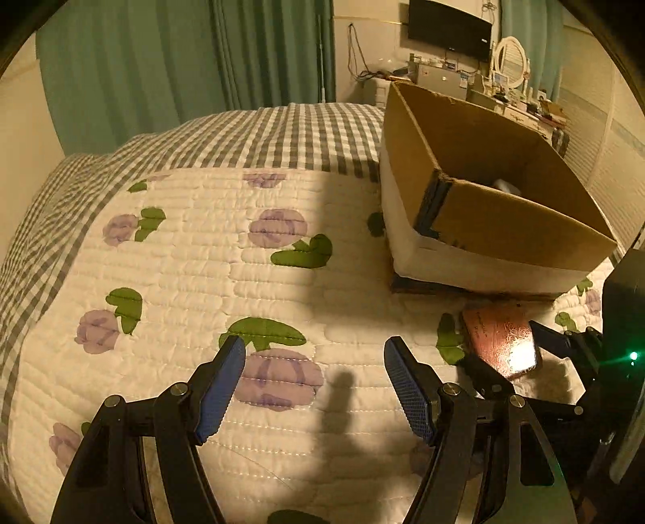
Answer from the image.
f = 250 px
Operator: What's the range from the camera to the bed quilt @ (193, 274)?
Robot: about 169 mm
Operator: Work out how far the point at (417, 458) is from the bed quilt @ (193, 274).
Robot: about 191 mm
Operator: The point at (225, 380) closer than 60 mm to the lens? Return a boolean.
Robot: false
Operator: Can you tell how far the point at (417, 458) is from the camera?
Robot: about 102 mm
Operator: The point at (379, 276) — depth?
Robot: about 184 mm
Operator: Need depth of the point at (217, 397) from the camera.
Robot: about 80 mm
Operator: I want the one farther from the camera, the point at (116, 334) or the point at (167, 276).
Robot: the point at (167, 276)
